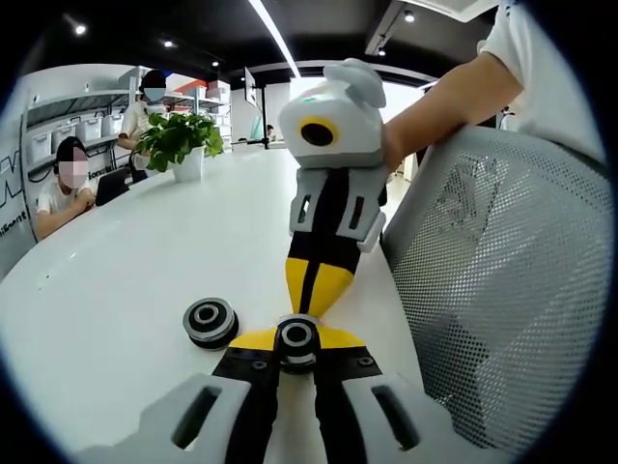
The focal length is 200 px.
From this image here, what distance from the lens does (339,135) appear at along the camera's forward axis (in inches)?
4.92

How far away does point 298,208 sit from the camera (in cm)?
17.1

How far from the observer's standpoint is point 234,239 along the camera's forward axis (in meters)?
0.273

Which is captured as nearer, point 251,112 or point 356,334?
point 356,334

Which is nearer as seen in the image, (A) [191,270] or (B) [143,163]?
(A) [191,270]

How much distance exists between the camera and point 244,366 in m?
0.069

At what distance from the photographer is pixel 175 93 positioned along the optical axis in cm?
213.1

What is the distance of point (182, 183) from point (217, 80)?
467.0cm

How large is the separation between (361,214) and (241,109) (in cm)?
616.6

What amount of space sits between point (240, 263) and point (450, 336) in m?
0.224

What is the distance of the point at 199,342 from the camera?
0.386ft

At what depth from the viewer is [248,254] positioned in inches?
9.42

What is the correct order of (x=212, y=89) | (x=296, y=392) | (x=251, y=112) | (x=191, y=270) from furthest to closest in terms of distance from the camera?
(x=251, y=112)
(x=212, y=89)
(x=191, y=270)
(x=296, y=392)

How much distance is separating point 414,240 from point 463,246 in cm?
7.1

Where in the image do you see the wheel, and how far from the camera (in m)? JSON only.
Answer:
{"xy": [296, 339], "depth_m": 0.112}

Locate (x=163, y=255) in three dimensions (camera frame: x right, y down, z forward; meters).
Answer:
(-0.195, 0.029, 0.233)

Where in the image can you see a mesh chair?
(493,289)

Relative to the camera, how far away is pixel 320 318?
14.3 cm

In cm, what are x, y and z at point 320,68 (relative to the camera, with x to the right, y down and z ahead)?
(40.6, -437.6, 402.5)
